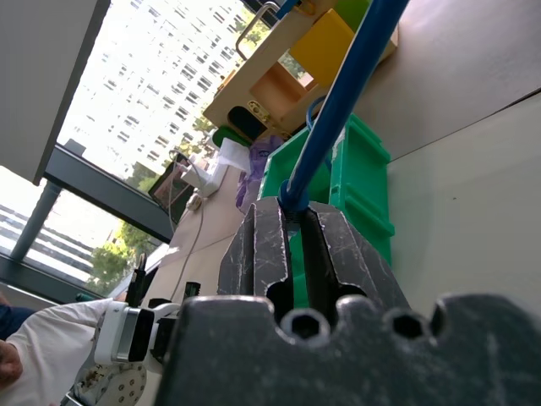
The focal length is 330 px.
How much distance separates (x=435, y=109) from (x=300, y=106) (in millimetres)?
248

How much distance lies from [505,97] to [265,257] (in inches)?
11.60

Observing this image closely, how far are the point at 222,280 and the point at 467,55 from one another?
377mm

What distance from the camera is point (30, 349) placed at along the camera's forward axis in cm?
100.1

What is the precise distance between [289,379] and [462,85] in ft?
1.160

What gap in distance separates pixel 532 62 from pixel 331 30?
0.226 meters

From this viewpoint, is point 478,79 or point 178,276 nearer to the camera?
point 478,79

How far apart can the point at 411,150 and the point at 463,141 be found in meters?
0.054

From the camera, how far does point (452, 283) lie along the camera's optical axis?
0.723ft

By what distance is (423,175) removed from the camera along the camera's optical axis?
0.297 metres

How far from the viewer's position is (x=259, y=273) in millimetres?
68

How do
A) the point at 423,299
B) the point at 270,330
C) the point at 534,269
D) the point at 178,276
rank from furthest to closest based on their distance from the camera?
the point at 178,276 > the point at 423,299 > the point at 534,269 > the point at 270,330

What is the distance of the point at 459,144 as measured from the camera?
0.923 feet

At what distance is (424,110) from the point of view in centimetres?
34.0

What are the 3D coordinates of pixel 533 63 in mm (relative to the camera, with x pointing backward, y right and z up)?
(-263, 216, 113)

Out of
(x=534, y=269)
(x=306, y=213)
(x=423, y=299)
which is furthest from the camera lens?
(x=423, y=299)

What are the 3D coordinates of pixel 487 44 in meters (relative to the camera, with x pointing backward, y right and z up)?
(-0.316, 0.215, 0.153)

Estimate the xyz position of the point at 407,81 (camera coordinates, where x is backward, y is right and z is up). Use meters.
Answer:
(-0.391, 0.170, 0.144)

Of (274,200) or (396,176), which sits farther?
(396,176)

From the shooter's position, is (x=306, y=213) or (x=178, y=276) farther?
(x=178, y=276)

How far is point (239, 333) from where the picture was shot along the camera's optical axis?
0.059 meters

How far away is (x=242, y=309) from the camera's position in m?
0.064

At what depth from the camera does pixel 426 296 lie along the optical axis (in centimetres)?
23.1
